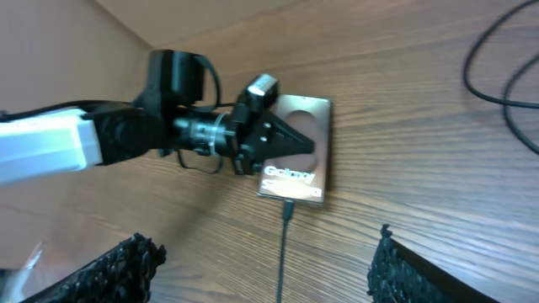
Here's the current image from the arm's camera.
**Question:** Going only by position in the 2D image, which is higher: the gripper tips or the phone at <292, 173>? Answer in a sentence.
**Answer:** The phone at <292, 173> is higher in the 2D image.

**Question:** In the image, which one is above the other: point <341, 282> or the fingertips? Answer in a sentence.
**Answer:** The fingertips appear above point <341, 282> in the image.

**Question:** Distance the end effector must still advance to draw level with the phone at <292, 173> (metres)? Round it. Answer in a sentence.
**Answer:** The approach depth from the fingertips to the phone at <292, 173> is about 0.22 metres.

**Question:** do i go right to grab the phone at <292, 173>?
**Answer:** yes

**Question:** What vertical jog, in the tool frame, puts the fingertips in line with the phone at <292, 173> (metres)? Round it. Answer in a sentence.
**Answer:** The gripper's vertical error to the phone at <292, 173>, expressed in its own frame, is 0.09 metres down.

